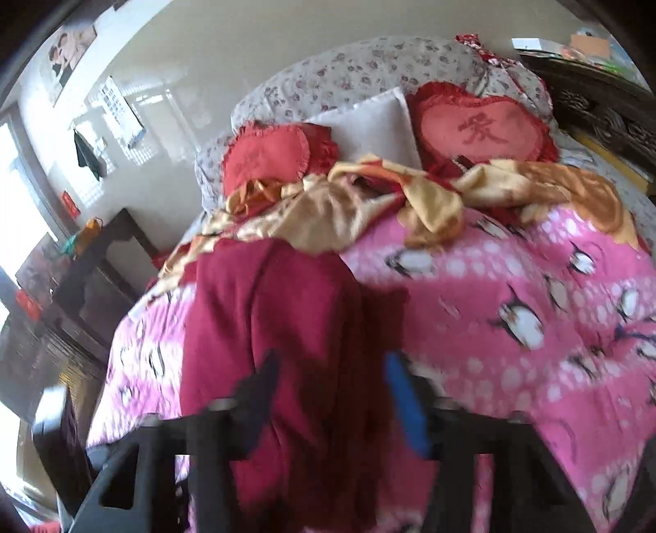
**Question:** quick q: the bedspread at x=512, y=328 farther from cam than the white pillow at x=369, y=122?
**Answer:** no

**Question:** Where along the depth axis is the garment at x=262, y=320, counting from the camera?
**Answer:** 16.1 cm

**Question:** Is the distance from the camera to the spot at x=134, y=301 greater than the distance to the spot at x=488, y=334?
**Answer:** yes

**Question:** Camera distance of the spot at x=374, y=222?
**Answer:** 30.8 cm

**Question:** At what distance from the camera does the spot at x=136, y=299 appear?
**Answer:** 193.9 cm

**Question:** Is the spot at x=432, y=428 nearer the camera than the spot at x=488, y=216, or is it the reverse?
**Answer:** the spot at x=432, y=428

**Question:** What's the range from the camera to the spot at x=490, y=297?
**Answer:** 18.8 cm

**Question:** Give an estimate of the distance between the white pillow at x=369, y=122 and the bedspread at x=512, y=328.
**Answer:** 58.8 cm

